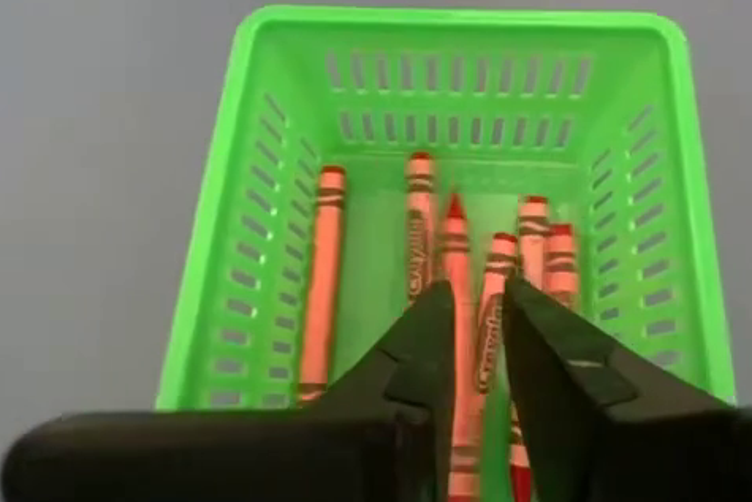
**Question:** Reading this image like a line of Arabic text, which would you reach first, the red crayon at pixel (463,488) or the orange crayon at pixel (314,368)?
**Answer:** the red crayon

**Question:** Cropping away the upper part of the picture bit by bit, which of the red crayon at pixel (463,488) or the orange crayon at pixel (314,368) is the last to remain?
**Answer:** the red crayon

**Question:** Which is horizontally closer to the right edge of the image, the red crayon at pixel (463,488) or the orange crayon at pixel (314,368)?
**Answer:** the red crayon

